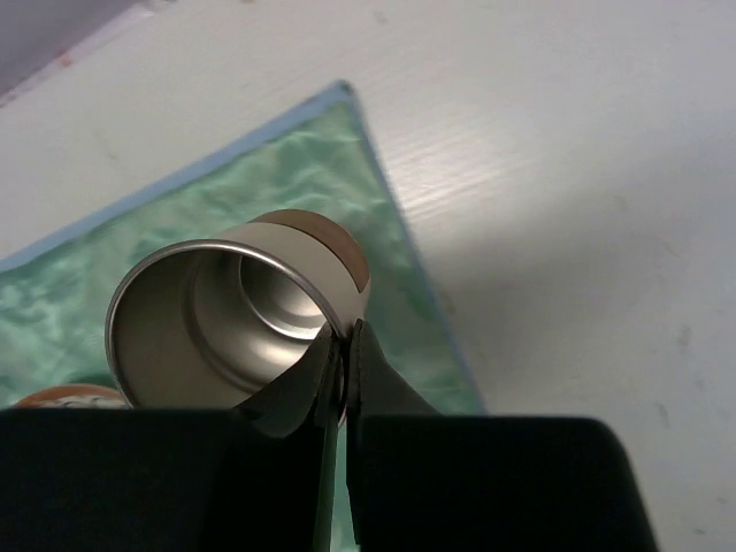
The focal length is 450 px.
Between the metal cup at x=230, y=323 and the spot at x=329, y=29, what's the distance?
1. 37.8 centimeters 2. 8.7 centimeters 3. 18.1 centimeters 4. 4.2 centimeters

3

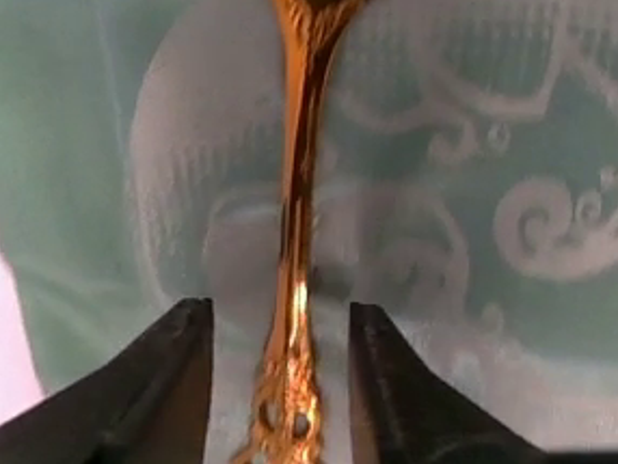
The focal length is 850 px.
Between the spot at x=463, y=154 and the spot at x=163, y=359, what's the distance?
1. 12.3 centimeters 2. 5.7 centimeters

2

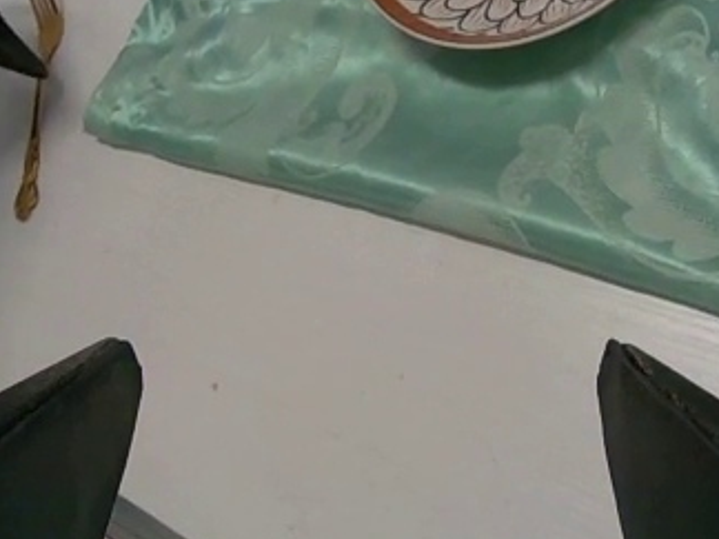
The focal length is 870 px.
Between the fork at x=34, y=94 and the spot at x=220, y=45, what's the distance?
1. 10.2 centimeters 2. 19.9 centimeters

2

